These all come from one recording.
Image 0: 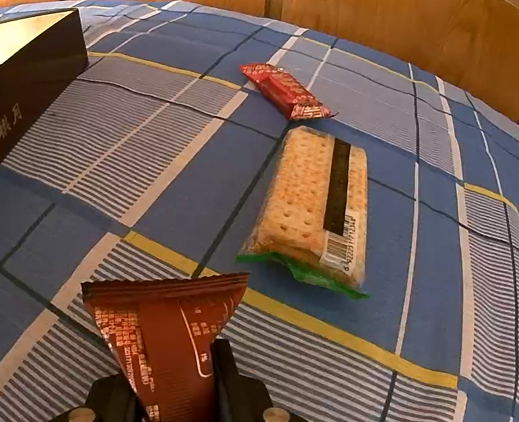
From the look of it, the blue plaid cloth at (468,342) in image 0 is 143 mm from the camera.
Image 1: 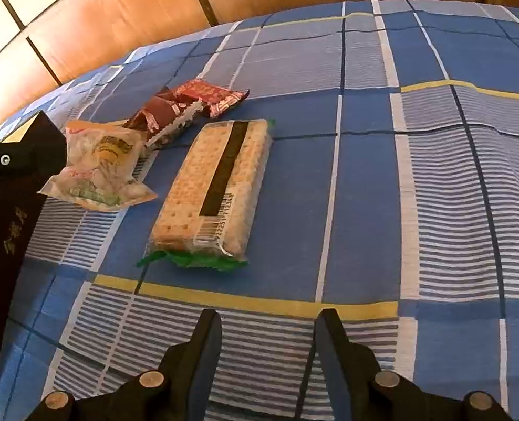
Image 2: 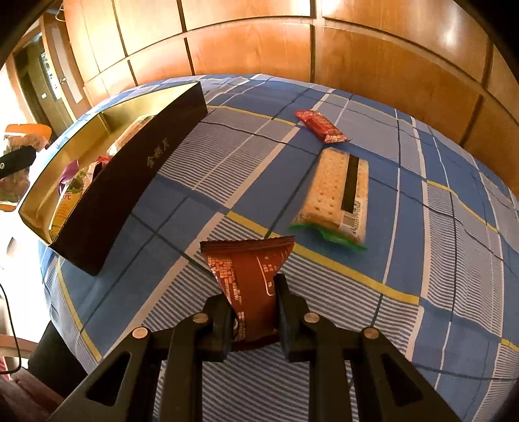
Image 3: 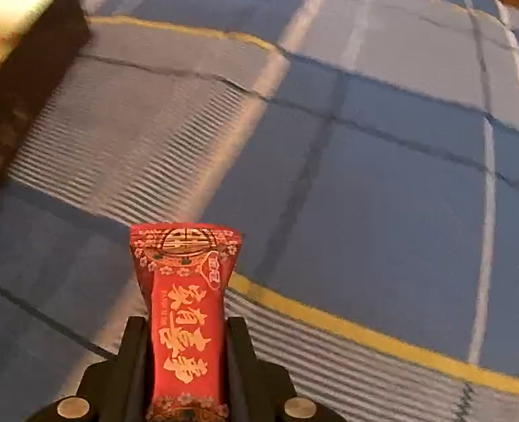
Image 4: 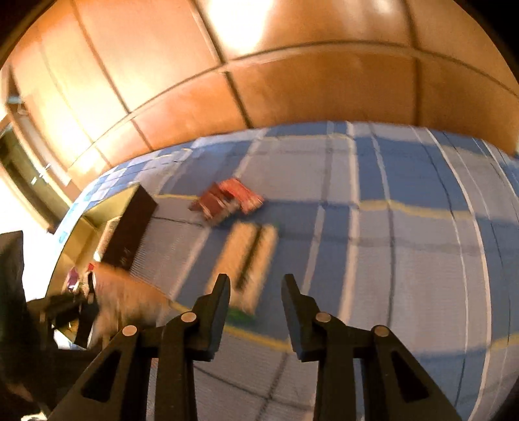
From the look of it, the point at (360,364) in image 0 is 127 mm from the camera.
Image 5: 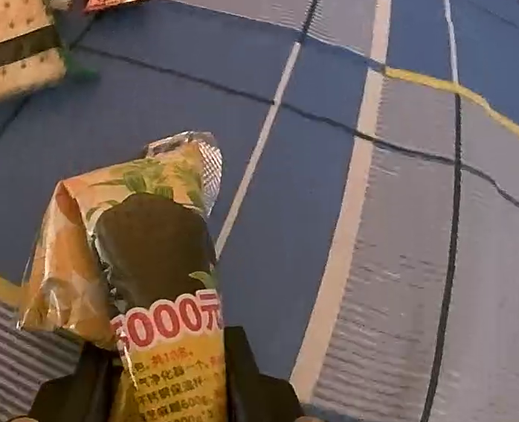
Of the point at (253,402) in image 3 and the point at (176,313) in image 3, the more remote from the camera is the point at (176,313) in image 3.
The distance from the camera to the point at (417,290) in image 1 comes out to 117 mm.
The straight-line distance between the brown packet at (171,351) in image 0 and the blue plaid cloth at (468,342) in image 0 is 144 mm.
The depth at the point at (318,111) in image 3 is 220 mm.
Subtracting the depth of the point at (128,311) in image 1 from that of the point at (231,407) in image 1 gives -44 mm.
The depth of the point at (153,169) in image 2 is 183 mm.
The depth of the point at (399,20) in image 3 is 288 mm.
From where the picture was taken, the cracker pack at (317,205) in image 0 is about 159 mm away.
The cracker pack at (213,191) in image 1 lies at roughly 164 mm from the camera.
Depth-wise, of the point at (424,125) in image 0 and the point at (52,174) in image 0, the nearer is the point at (52,174) in image 0.
